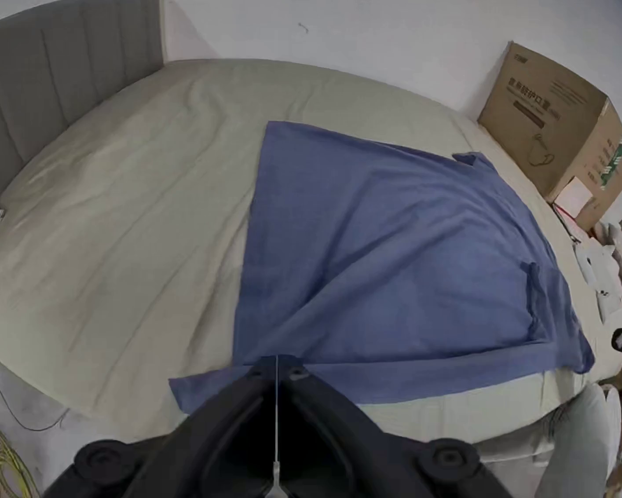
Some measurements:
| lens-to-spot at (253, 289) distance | 9.0 inches |
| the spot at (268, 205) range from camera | 11.7 inches |
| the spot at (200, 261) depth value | 9.1 inches |
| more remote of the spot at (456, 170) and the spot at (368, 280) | The spot at (456, 170) |
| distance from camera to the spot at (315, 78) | 28.1 inches |
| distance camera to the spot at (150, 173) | 11.7 inches |
